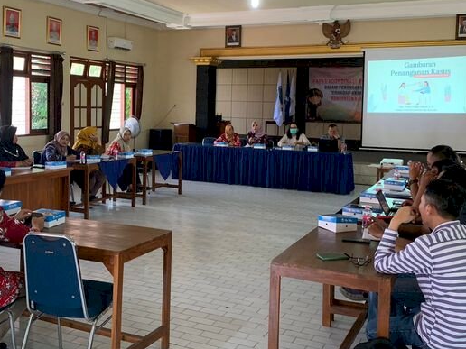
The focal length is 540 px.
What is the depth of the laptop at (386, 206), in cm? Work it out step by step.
Opposite edges: (376, 190), (401, 206)
Physical size parallel to the image plane ≈ 19.6 cm
Size in the image = √((401 - 376)² + (206 - 190)²) = 30 px
Distance from the camera = focal length · physical size / size in the image = 540 · 19.6 / 30 = 352.8 cm
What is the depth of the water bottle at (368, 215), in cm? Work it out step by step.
Opposite edges: (366, 205), (367, 228)
Physical size parallel to the image plane ≈ 13.6 cm
Size in the image = √((367 - 366)² + (228 - 205)²) = 23 px
Distance from the camera = focal length · physical size / size in the image = 540 · 13.6 / 23 = 319.3 cm
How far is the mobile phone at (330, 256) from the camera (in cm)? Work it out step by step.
Opposite edges: (317, 257), (350, 256)
Physical size parallel to the image plane ≈ 15.6 cm
Size in the image = √((350 - 317)² + (257 - 256)²) = 33 px
Distance from the camera = focal length · physical size / size in the image = 540 · 15.6 / 33 = 255.3 cm
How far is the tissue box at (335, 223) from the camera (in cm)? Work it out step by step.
Opposite edges: (317, 224), (357, 222)
Physical size parallel to the image plane ≈ 23.0 cm
Size in the image = √((357 - 317)² + (224 - 222)²) = 40 px
Distance from the camera = focal length · physical size / size in the image = 540 · 23.0 / 40 = 310.5 cm
